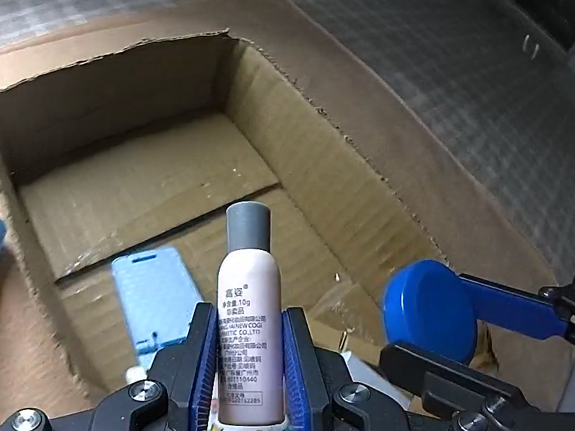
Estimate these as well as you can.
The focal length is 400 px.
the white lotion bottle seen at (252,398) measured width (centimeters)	1.8
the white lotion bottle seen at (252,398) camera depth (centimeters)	10.2
